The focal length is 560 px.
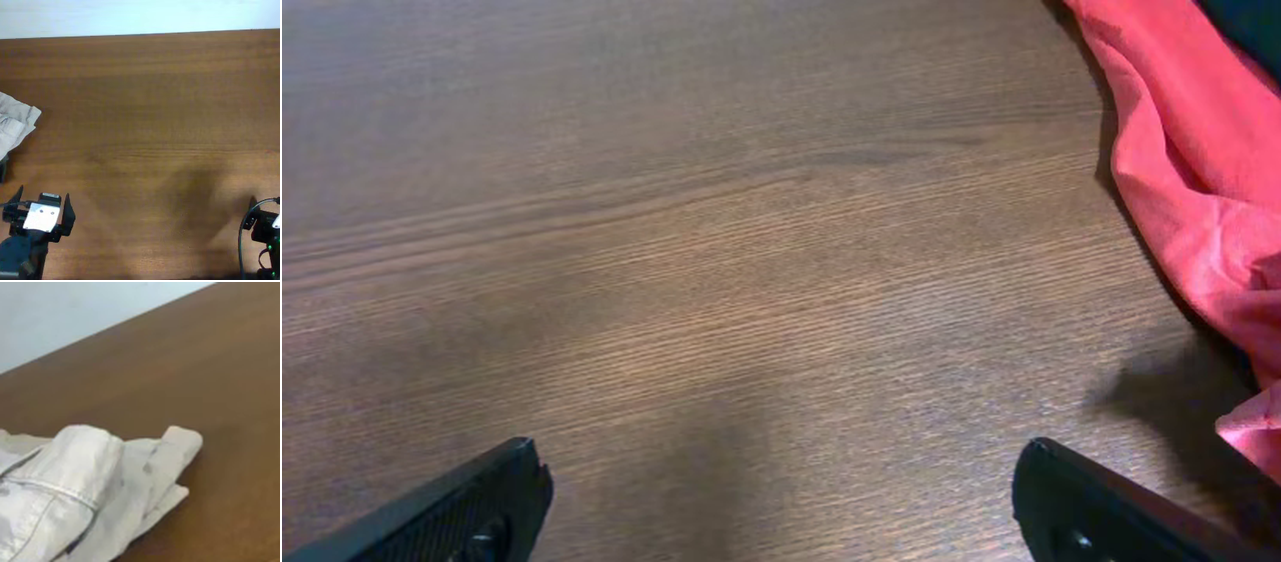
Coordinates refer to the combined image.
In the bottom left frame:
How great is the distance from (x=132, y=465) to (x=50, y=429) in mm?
167

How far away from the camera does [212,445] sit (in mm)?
393

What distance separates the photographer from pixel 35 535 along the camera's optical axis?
0.274 meters

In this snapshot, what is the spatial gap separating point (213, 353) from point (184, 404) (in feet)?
0.224

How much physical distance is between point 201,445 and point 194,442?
0.013m

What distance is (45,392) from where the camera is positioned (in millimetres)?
593

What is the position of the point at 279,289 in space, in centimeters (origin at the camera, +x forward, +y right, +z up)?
(52.9, 13.1, 12.6)

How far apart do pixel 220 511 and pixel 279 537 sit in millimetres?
49

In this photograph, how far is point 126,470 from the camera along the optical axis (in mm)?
375

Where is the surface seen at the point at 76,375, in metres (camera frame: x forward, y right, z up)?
(0.593, -0.059, 0.045)

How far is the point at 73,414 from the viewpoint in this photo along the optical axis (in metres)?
0.530

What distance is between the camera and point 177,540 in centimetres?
33.9

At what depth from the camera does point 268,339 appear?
466 millimetres

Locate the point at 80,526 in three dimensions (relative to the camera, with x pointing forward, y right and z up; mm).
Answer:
(283, -28, -51)

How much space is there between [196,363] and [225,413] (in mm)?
91

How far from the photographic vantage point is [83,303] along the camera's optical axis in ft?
2.091

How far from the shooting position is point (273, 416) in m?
0.384
